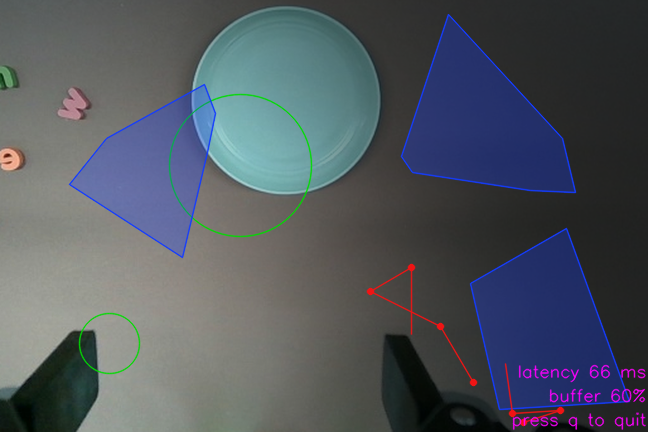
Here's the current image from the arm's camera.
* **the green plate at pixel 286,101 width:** 19.8 centimeters
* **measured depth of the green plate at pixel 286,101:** 53.5 centimeters
